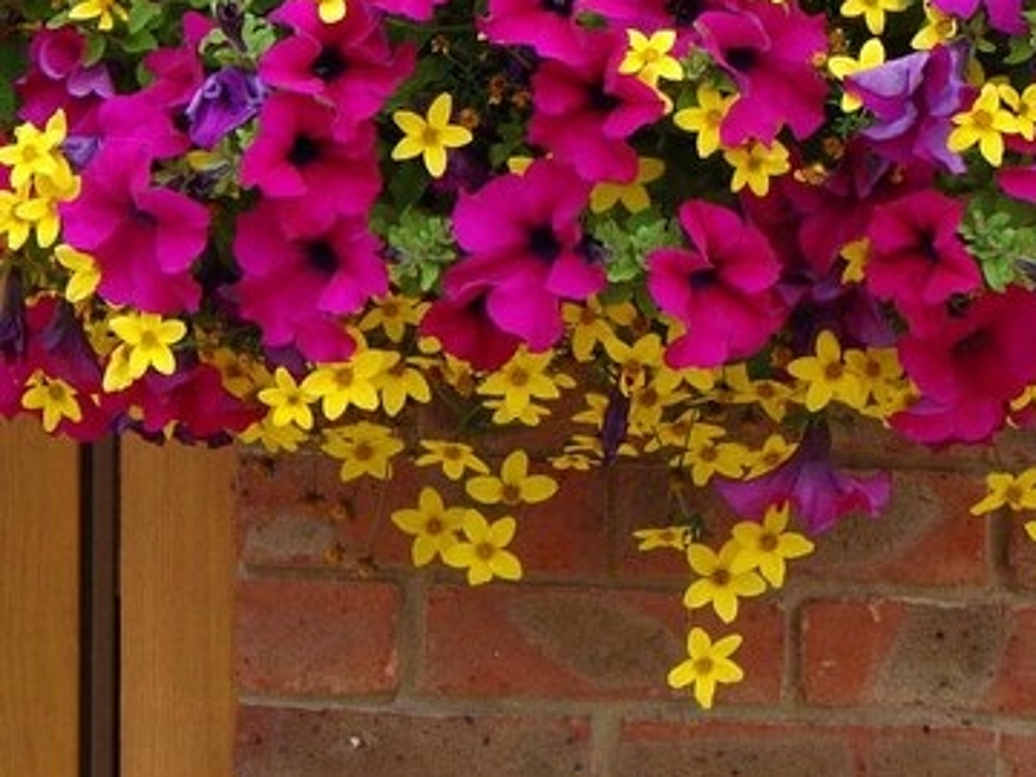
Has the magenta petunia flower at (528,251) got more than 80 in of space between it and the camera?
Nope
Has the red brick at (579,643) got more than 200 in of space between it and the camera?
Nope
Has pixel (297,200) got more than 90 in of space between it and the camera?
Nope
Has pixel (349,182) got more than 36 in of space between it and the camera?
Yep
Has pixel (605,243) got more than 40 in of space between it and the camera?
Yep
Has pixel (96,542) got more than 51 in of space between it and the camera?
Yep
